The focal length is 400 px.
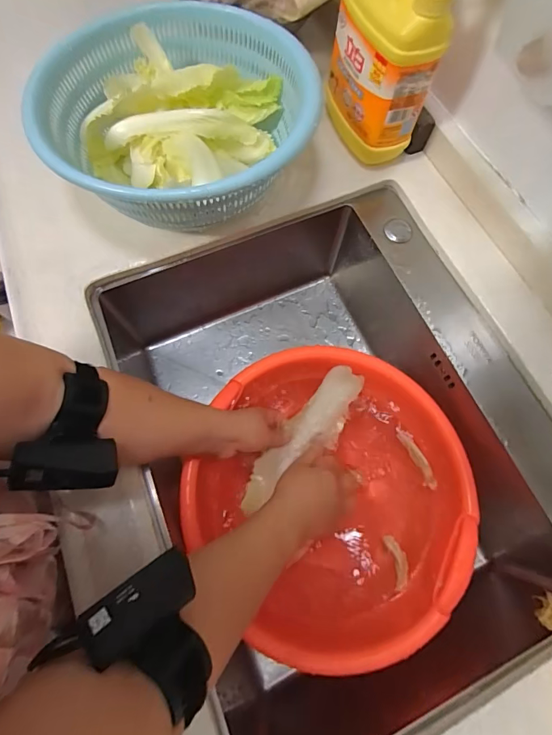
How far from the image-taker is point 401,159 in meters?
0.528

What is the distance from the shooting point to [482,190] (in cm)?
48.7

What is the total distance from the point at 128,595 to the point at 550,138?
0.557m

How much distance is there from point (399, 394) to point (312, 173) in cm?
30.6

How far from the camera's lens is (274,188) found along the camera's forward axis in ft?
1.664

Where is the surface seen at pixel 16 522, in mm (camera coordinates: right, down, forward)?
(-159, 91, 260)

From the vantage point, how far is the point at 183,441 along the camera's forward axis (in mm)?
426

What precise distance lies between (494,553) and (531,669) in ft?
0.708

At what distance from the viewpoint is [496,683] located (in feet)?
1.268

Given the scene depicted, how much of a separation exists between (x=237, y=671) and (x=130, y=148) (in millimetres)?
601

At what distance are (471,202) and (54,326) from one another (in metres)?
0.534

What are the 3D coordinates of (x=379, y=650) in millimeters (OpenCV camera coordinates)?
(103, 276, 448)

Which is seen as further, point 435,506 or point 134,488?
point 435,506

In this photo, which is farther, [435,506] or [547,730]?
[435,506]

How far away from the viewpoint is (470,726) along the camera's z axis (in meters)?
0.372

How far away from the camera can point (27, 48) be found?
703 millimetres

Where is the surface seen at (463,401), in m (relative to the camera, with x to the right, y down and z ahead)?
(0.219, 0.034, 0.483)

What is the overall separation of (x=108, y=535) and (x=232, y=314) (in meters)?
0.381

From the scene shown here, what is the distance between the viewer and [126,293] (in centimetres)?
58.7

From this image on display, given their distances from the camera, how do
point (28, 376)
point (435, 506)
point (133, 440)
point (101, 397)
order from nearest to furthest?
point (28, 376)
point (101, 397)
point (133, 440)
point (435, 506)

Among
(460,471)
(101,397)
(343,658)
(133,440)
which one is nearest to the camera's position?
(101,397)

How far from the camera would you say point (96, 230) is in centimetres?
48.9

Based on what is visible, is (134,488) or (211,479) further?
(211,479)
